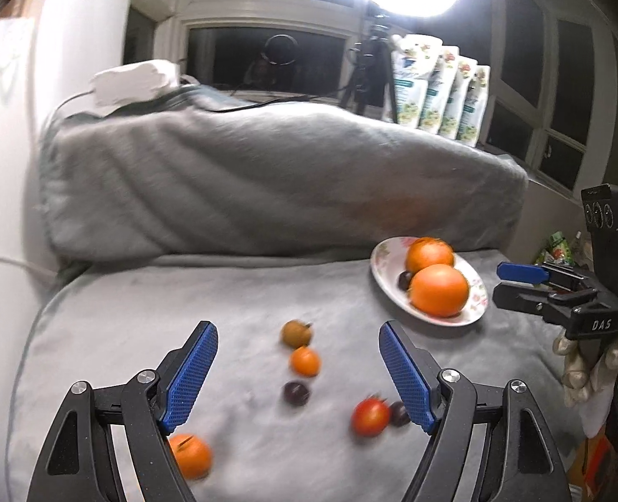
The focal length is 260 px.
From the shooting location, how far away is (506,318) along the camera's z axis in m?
0.297

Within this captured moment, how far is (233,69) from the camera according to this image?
80.0 cm

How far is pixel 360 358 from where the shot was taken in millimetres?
237

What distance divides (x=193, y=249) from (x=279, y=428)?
234 millimetres

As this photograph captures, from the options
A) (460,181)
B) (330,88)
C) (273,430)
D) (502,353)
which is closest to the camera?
(273,430)

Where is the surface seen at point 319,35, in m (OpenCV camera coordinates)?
(0.053, -0.871, 0.767)

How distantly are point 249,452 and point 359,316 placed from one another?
0.612ft

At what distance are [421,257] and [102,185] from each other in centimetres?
41.2

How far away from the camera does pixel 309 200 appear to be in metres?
0.290

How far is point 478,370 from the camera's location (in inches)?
8.87

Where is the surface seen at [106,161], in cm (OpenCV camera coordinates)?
(-22.9, -10.4, 21.2)

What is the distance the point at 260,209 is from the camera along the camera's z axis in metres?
0.284

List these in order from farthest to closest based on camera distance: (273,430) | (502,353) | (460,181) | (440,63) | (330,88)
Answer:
1. (330,88)
2. (440,63)
3. (460,181)
4. (502,353)
5. (273,430)

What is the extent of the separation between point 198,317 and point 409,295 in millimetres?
252

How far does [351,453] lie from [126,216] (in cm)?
34.4

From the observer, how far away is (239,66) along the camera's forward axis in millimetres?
799

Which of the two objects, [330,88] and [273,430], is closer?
[273,430]

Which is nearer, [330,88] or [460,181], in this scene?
[460,181]

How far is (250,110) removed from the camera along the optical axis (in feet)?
0.797

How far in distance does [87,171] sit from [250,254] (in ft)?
0.801

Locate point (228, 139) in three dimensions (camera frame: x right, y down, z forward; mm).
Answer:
(-79, -112, 230)

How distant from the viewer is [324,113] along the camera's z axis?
0.858 feet

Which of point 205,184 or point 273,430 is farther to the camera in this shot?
point 205,184
